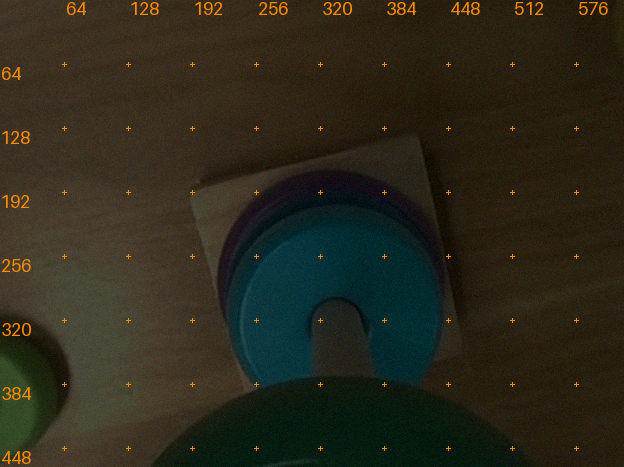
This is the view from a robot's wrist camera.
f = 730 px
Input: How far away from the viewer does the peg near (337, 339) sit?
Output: About 6.8 inches.
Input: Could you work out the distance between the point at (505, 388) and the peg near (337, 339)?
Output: My estimate is 5.8 inches.
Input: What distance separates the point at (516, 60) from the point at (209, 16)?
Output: roughly 4.5 inches
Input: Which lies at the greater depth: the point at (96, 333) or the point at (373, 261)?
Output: The point at (96, 333) is further away.
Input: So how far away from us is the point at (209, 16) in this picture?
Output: 10.4 inches, roughly.
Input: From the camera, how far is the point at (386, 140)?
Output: The camera is 10.1 inches from the point at (386, 140).
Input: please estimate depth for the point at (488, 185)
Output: 10.9 inches from the camera.
